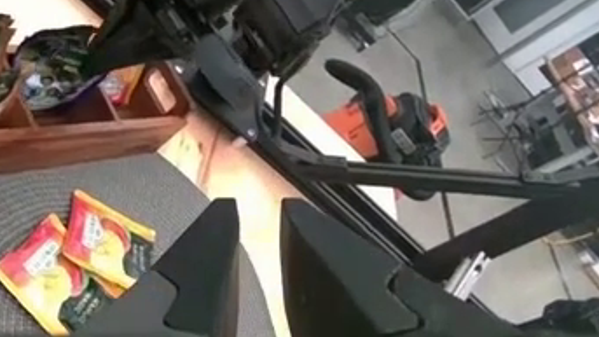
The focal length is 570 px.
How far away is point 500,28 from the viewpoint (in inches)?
205.35

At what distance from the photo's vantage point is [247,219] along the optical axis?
0.572 m

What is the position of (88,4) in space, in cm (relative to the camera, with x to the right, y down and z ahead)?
(-21.5, -16.7, 54.2)

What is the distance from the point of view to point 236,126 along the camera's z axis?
0.607 m

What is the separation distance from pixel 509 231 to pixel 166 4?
1.656 feet

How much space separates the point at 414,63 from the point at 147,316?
4897 mm

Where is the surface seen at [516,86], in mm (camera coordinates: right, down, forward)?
(1909, -748, 5387)

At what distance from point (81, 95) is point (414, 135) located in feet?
6.153

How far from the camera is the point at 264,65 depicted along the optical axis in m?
0.580

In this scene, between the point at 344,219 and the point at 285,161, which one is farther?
the point at 344,219

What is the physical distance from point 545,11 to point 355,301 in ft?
18.416

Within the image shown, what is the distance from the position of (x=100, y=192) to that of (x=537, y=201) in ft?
1.590

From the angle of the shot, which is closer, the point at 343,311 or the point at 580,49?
the point at 343,311

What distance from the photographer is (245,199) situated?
58.7 cm

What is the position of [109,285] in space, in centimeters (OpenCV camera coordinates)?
(-13.6, 8.4, 39.2)

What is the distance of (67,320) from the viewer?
352mm

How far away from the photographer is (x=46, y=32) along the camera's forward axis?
14.15 inches

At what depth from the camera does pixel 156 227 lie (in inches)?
18.25

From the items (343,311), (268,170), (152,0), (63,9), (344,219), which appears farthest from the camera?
(344,219)

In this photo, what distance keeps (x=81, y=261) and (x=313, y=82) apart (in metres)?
2.824

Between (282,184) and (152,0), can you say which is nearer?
(152,0)

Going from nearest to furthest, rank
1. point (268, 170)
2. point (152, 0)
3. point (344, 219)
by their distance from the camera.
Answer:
point (152, 0), point (268, 170), point (344, 219)

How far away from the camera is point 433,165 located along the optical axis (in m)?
2.217
